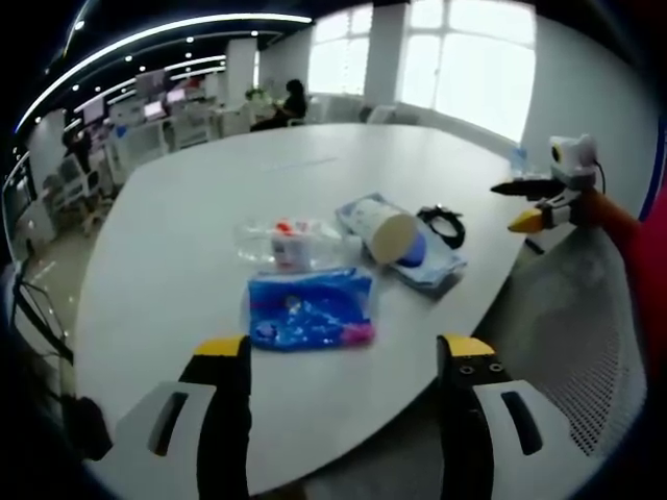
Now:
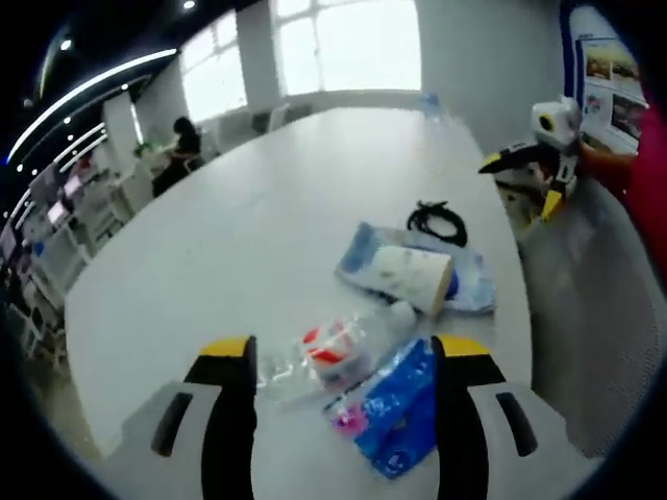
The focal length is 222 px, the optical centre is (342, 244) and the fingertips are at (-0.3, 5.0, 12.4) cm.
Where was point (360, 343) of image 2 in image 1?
[311, 237]
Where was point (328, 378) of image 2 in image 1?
[276, 247]
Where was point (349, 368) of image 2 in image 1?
[294, 246]
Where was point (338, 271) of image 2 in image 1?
[338, 211]
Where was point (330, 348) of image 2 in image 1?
[289, 224]
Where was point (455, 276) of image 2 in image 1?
[423, 254]
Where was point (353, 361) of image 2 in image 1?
[298, 242]
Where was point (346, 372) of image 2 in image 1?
[291, 250]
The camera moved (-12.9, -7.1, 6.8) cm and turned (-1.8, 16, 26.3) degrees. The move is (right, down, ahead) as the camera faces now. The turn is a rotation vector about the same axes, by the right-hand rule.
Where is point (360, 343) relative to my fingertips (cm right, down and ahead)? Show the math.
Match in image 1: (311, 237)
Lens distortion: small
With the camera's turn undone = (311, 237) rotated by (1.8, -16, -26.3) degrees = (244, 260)
Parallax in x = 244 - 360 = -116 px
Pixels from centre = 244 - 342 = -98 px
Depth = (focal length * move right - pixels from centre * move ahead) / parallax = (222 * (-12.9) - (-98) * 6.8) / (-116) = (-2863.8 - (-666.4)) / (-116) = -2197.4 / (-116) = 18.9 cm
Right of the camera: about 1.6 cm
Down from the camera: about 9.1 cm
Offset = (right, down, depth) - fingertips = (1.6, 9.1, 18.9) - (-0.3, 5.0, 12.4) = (1.9, 4.1, 6.5) cm
Is that point where the fingertips would close? no
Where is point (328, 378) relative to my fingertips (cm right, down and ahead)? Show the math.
Match in image 1: (276, 247)
Lens distortion: noticeable, but triangulation still works here
With the camera's turn undone = (276, 247) rotated by (1.8, -16, -26.3) degrees = (211, 288)
Parallax in x = 211 - 328 = -117 px
Pixels from centre = 211 - 342 = -131 px
Depth = (focal length * move right - pixels from centre * move ahead) / parallax = (222 * (-12.9) - (-131) * 6.8) / (-117) = (-2863.8 - (-890.8)) / (-117) = -1973 / (-117) = 16.9 cm
Right of the camera: about -1.2 cm
Down from the camera: about 11.8 cm
Offset = (right, down, depth) - fingertips = (-1.2, 11.8, 16.9) - (-0.3, 5.0, 12.4) = (-0.9, 6.8, 4.5) cm
Is that point where the fingertips would close? no
